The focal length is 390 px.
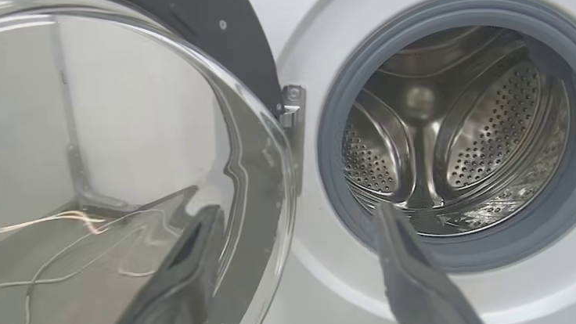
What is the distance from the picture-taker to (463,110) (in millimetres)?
790

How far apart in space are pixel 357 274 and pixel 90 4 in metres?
0.445

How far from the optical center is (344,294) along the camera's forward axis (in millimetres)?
533

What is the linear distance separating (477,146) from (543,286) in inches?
14.96

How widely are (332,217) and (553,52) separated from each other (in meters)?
0.325

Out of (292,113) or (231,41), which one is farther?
(292,113)

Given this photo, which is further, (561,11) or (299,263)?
(299,263)

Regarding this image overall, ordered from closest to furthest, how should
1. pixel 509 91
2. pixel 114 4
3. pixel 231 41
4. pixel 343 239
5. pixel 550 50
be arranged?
pixel 114 4
pixel 231 41
pixel 550 50
pixel 343 239
pixel 509 91

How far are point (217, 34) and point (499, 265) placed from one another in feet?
1.469

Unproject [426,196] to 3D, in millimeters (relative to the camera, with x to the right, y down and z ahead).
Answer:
(322, 79, 872)

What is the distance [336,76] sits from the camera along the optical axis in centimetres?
46.3

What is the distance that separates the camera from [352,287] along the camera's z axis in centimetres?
54.0

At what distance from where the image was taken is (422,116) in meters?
0.820

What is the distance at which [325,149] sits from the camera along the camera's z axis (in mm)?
490

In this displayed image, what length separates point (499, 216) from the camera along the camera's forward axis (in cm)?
50.3

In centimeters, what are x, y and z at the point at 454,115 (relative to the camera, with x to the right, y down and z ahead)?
(35.0, -9.8, 80.0)

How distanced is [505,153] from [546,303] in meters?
0.381

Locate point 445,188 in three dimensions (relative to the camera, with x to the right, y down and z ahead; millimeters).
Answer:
(357, 59, 851)

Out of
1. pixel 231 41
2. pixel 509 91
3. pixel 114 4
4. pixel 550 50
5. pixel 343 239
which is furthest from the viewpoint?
pixel 509 91

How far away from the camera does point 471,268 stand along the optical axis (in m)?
0.495

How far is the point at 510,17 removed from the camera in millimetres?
396

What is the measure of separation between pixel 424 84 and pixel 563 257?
1.460 ft

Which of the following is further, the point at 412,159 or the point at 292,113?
the point at 412,159
